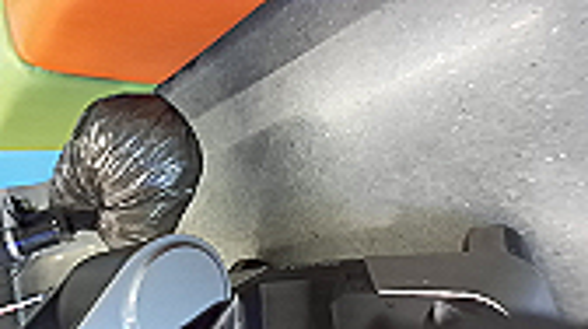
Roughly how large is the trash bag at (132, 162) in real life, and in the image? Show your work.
Real size ≈ 27.0 cm
Endpoints: (98, 231), (164, 99)
Size in pixels = √((164 - 98)² + (231 - 99)²) = 148 px
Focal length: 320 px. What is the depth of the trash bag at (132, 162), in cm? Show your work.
Depth = focal length · real size / size in pixels = 320 · 27.0 / 148 = 58.4 cm
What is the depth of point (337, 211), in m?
0.733
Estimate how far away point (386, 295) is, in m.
0.394
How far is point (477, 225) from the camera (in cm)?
56.4
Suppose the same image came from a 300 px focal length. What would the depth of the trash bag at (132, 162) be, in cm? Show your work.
Depth = focal length · real size / size in pixels = 300 · 27.0 / 148 = 54.7 cm
